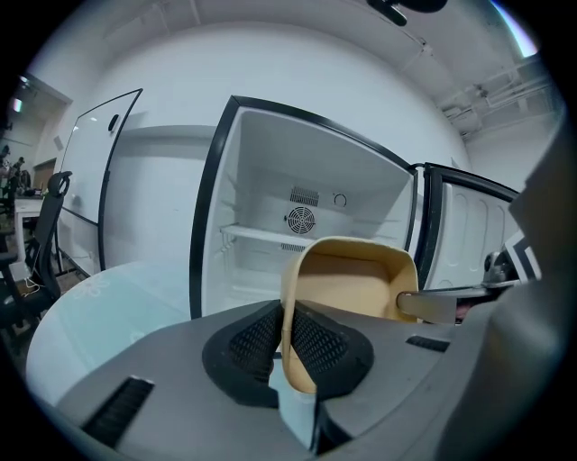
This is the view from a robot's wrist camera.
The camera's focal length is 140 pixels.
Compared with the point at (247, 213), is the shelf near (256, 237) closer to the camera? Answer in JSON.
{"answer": true}
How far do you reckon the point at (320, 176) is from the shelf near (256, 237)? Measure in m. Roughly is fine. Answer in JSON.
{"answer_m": 0.27}
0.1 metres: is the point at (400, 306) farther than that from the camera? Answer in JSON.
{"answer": true}
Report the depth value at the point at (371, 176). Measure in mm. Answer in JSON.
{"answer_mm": 290}
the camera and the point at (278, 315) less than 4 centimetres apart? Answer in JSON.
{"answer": false}
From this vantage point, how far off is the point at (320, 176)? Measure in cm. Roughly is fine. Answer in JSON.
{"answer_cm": 37}
